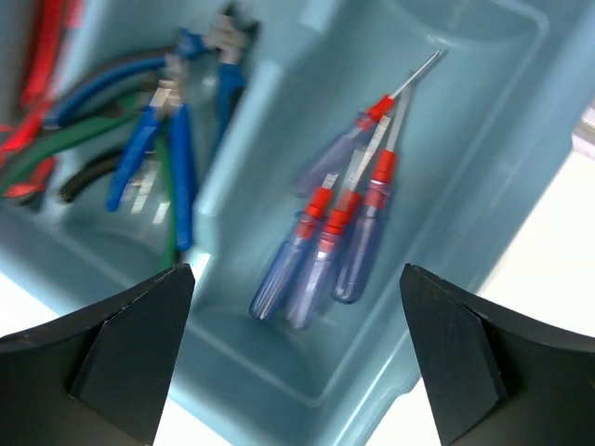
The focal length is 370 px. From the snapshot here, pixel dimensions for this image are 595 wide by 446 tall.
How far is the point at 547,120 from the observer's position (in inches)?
5.67

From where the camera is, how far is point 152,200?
280 mm

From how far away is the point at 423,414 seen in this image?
261 mm

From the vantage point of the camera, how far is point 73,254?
0.835 ft

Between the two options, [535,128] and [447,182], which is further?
[447,182]

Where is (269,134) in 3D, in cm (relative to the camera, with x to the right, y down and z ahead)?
(-1.4, -4.9, 20.6)

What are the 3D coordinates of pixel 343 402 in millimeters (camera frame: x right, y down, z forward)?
(26, 95, 190)

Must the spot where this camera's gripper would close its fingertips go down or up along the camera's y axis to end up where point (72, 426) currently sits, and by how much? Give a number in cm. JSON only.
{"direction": "down", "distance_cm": 2.1}

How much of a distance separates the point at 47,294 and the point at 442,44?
29.2 centimetres

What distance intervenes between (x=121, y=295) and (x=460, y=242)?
0.444ft

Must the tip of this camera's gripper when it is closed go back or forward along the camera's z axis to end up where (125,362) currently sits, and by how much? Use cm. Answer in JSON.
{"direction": "back", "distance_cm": 5.5}

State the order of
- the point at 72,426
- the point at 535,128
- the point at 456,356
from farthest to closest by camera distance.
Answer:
the point at 535,128 > the point at 456,356 > the point at 72,426

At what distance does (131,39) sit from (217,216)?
0.134m

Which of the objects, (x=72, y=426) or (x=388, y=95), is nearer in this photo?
(x=72, y=426)

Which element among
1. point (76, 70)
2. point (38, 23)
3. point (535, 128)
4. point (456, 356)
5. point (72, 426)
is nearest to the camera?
point (72, 426)

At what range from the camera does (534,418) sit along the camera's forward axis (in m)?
0.066

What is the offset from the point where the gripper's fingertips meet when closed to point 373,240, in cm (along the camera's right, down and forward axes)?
(5.1, -0.9, 9.0)

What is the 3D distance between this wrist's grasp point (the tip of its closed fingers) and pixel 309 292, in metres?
0.105

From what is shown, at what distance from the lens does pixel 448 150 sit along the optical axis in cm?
22.8

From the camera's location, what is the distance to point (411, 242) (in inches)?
9.37

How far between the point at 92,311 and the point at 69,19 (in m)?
0.264

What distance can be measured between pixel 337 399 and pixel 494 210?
0.127 metres

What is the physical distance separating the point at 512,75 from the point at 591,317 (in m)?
0.161

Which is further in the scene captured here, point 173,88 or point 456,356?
point 173,88

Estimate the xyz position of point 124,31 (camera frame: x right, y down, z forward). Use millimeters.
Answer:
(-108, -121, 230)

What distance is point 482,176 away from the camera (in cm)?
16.3

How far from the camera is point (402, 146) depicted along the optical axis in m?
0.239
